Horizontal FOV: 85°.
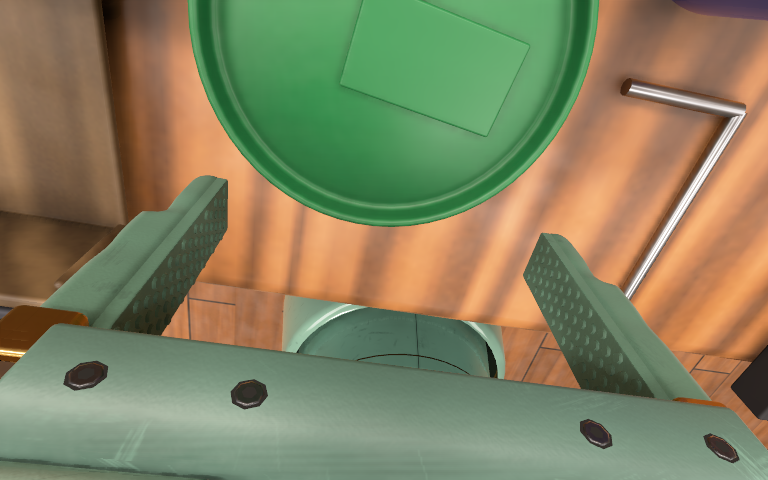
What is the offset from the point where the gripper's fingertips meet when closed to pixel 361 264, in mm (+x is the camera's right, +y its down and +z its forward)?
(-12, 16, 69)

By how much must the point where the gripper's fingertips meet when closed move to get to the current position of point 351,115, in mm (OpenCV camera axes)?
(-6, -16, -88)

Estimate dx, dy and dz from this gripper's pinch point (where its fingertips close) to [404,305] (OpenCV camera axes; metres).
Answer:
(0.011, 0.040, 0.084)

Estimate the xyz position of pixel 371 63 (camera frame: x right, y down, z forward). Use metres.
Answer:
(-0.002, -0.025, 0.060)

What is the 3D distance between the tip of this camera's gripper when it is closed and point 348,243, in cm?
6.5

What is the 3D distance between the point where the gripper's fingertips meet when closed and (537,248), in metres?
0.055

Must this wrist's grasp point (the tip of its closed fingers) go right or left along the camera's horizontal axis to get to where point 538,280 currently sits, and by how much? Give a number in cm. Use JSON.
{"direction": "right", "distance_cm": 5.4}

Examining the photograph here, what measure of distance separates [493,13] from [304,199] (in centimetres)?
3.9

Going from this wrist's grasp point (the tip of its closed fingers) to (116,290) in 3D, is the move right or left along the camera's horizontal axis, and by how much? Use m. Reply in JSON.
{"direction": "left", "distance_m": 0.055}

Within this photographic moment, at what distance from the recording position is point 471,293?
23.2cm

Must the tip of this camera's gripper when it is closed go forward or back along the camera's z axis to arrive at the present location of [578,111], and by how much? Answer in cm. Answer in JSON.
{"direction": "forward", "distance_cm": 3.0}

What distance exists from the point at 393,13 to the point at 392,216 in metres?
0.030

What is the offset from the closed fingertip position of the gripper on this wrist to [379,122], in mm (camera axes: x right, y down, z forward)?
(-1, -15, -87)

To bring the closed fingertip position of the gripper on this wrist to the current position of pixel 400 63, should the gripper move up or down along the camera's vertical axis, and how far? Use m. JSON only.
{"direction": "up", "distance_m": 0.022}

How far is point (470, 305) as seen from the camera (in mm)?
237

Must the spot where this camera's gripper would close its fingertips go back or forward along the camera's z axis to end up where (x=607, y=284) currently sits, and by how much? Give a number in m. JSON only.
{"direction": "back", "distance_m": 0.025}

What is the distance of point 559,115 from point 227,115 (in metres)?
0.049

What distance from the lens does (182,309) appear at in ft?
3.923

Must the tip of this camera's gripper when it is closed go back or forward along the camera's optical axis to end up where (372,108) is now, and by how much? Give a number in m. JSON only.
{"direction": "back", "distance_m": 0.089}

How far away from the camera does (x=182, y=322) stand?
4.004ft
